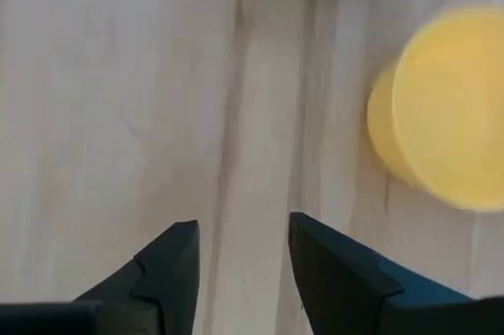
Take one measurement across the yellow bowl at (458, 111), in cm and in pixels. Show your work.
Real span ≈ 11.4 cm
Opposite edges: (458, 10), (458, 206)
Apparent span = 206 − 10 = 196 px
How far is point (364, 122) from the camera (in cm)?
23.8
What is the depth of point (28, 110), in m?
0.21
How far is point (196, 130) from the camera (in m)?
0.22
